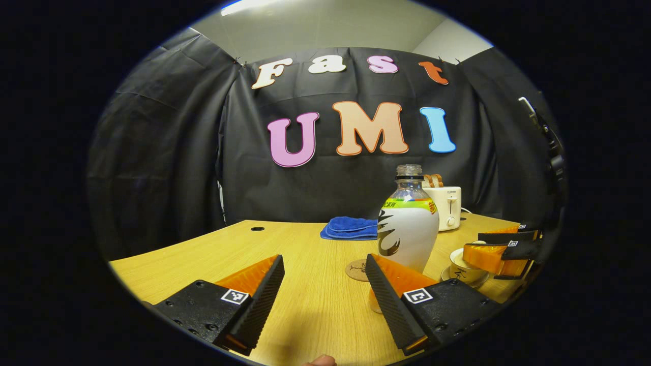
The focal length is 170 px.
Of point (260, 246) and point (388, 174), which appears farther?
point (388, 174)

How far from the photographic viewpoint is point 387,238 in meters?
0.134

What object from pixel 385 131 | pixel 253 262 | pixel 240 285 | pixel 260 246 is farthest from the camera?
pixel 385 131

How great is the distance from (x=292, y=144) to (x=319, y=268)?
0.639 metres

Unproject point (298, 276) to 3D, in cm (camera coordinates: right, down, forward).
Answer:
(-4.7, 18.8, 25.1)

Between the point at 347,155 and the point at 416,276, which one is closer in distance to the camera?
the point at 416,276

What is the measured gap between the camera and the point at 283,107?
74.5 centimetres

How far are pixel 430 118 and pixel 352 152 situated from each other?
51.2 centimetres

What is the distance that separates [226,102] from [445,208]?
4.035ft

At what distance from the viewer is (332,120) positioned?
2.362 ft

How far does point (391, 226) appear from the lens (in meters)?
0.131

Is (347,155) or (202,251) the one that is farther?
(347,155)

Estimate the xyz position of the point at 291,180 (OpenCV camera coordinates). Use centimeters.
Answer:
(-15.5, -2.4, 74.5)

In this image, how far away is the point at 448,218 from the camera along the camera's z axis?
396 mm

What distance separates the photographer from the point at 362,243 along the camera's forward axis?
41.7 centimetres

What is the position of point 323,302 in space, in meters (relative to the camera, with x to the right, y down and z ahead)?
(-0.002, 0.186, 0.171)

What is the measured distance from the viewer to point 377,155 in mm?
709

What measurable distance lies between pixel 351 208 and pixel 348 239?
0.286 m

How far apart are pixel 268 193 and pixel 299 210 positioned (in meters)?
0.177

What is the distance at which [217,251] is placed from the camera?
0.323 m

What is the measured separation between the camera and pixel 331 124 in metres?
0.721

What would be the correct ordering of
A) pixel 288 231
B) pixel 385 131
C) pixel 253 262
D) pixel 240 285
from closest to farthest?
1. pixel 240 285
2. pixel 253 262
3. pixel 288 231
4. pixel 385 131

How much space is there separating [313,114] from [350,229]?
618 mm
